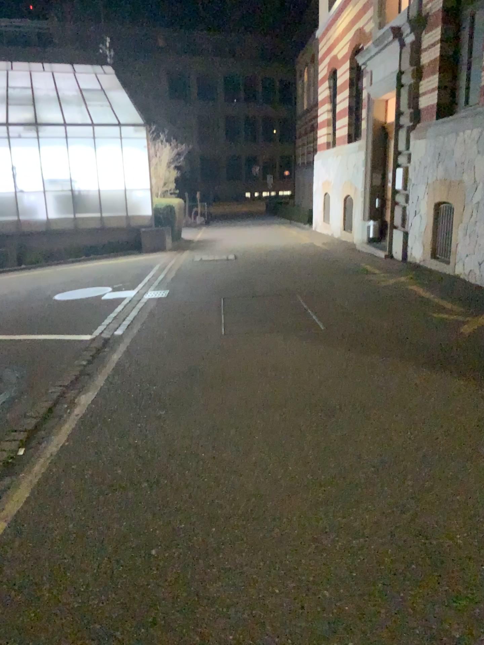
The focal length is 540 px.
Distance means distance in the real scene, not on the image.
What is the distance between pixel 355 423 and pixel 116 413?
1704 mm

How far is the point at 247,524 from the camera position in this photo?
98.5 inches

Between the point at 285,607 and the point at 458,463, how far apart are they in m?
1.43

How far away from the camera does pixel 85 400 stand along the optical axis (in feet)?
13.8

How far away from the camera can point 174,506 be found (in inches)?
106

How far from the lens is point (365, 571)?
215cm

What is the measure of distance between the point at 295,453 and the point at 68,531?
1.31 m

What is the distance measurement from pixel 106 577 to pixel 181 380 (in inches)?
91.9

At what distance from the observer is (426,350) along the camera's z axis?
15.9ft

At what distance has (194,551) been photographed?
2.33 metres

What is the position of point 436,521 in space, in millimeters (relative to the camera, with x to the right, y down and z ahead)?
(889, 939, 2445)

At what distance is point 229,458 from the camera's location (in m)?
3.14

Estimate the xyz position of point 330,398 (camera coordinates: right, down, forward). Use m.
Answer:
(0.66, 0.61, 3.96)

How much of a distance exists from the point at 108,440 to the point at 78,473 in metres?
0.42

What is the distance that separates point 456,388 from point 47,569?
300 cm

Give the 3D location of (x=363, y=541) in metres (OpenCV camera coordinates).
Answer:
(0.53, 0.98, 2.33)

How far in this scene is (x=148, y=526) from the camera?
8.29 ft

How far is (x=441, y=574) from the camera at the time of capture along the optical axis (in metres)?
2.12
